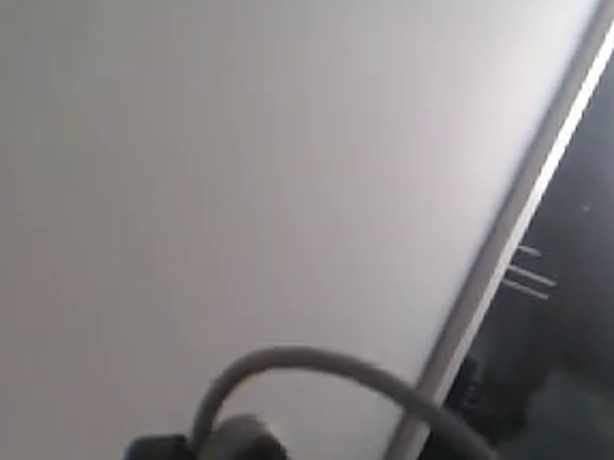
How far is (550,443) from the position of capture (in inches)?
145.41

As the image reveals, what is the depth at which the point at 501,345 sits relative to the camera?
12.665 feet

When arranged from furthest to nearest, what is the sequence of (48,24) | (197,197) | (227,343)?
(227,343) → (197,197) → (48,24)

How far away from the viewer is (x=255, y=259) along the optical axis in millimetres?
993

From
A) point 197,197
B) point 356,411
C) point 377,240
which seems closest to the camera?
point 197,197

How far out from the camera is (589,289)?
150.39 inches

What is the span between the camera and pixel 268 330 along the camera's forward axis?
1064mm

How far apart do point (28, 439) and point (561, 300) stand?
10.639ft

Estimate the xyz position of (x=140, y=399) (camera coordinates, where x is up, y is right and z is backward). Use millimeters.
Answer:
(-148, -146, -912)

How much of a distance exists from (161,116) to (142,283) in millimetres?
144

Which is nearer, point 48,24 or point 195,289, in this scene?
point 48,24

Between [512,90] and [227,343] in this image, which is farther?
[512,90]

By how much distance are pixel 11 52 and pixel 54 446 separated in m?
0.341

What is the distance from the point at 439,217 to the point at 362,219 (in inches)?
8.06

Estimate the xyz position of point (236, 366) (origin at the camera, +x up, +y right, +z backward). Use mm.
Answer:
(-133, -68, -1018)

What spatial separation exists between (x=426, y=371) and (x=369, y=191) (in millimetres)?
452

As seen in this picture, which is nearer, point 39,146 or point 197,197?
point 39,146

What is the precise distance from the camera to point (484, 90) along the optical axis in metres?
1.295

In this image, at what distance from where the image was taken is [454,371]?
151.9 cm

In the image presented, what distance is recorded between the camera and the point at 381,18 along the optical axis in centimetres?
102.3

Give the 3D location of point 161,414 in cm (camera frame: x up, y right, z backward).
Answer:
(-16.8, -13.2, -95.1)

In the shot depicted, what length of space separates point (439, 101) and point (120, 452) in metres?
0.541

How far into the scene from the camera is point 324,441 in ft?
4.249
